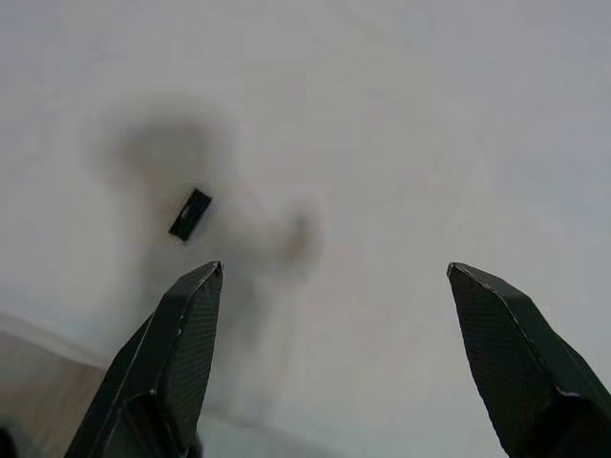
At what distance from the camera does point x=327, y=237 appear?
10.1 in.
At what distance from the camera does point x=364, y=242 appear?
10.1 in.
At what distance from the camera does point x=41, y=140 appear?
9.4 in.
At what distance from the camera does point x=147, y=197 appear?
9.5 in.
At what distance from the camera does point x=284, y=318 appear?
9.5 in.
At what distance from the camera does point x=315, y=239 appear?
10.0 in.
